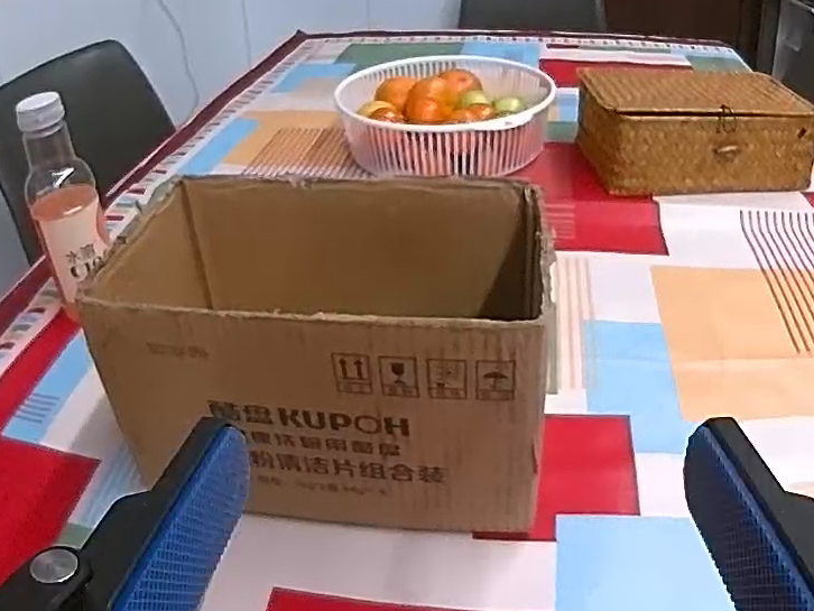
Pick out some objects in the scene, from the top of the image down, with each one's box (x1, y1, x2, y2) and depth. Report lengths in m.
white plastic fruit basket: [334, 56, 556, 177], 0.720 m
clear plastic bottle: [16, 92, 109, 308], 0.483 m
orange fruit: [405, 93, 451, 126], 0.719 m
open cardboard box: [78, 177, 551, 531], 0.292 m

